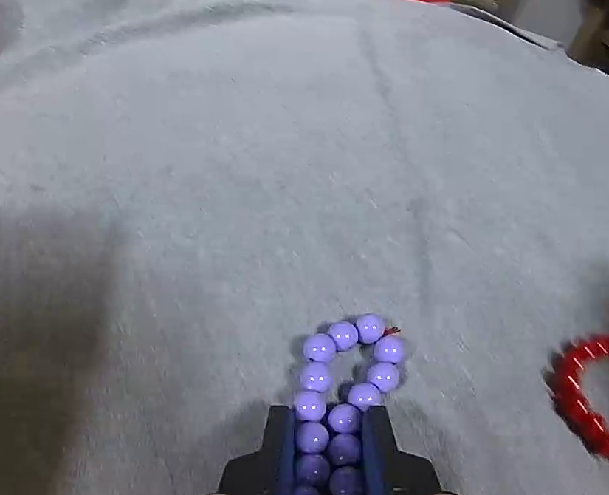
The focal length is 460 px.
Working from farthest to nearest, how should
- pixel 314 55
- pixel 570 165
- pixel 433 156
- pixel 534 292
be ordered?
pixel 314 55 → pixel 570 165 → pixel 433 156 → pixel 534 292

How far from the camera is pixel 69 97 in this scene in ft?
0.785

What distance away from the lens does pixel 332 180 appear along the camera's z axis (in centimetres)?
19.8

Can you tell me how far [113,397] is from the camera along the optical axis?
0.399 ft

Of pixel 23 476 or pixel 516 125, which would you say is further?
pixel 516 125

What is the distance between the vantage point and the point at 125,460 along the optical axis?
109 millimetres

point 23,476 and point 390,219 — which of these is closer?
point 23,476

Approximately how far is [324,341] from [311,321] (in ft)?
0.040

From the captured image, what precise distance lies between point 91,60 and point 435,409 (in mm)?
308

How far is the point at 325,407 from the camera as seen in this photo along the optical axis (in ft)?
0.396

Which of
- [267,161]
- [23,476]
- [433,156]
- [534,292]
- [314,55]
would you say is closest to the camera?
[23,476]

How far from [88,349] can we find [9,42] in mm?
335

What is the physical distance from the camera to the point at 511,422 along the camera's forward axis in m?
0.126

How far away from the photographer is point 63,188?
18.1 centimetres

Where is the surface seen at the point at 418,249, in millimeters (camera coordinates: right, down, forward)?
(44, 0, 173)

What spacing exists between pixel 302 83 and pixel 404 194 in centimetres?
11.5

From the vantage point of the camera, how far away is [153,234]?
0.166 metres

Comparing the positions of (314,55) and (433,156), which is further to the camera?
(314,55)

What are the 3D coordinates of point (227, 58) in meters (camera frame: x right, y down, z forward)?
(-0.053, -0.130, 0.289)

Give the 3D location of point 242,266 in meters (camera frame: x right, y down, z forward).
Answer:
(-0.022, 0.006, 0.159)

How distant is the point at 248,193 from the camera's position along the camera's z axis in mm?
186

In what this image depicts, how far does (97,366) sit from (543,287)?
17.1cm

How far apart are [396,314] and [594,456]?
0.287 ft
